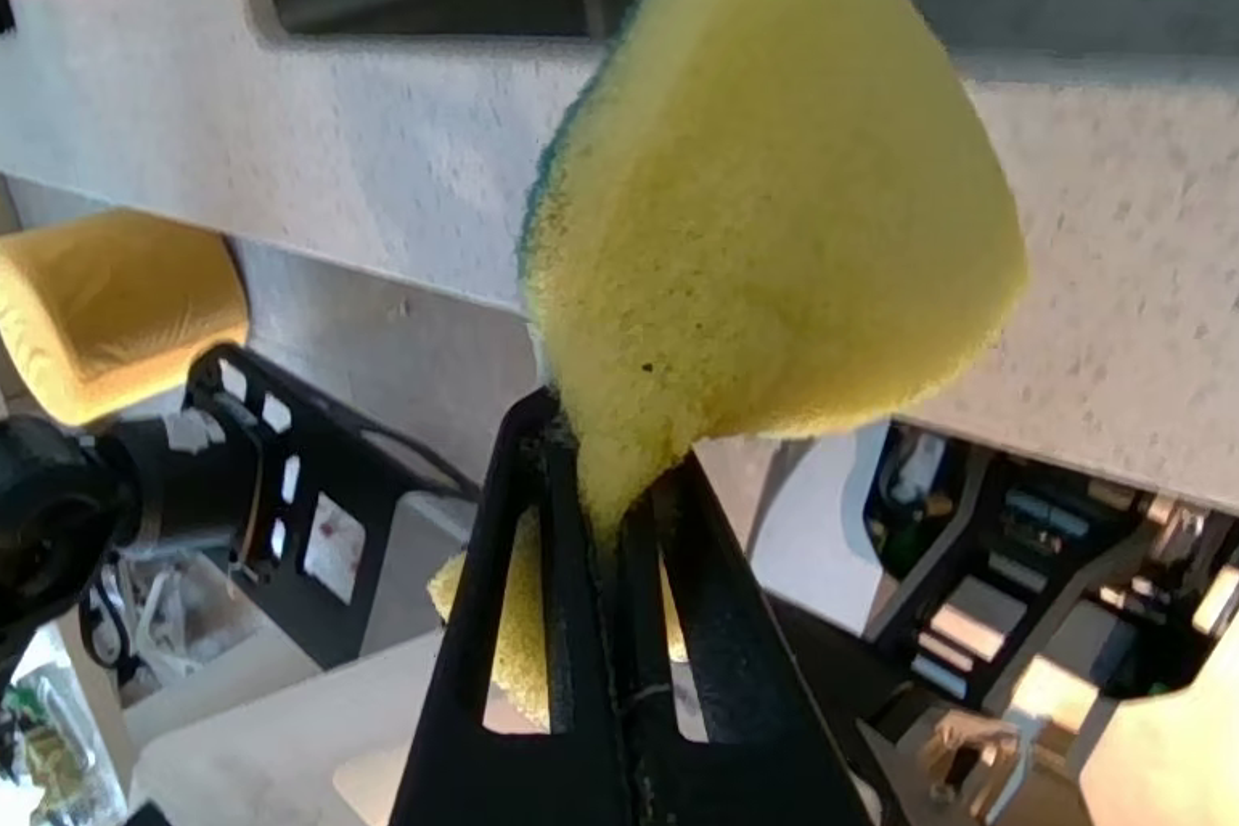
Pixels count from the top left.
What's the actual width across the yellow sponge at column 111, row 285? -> approx. 0.52 metres
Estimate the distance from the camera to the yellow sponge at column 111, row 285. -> approx. 2.23 metres
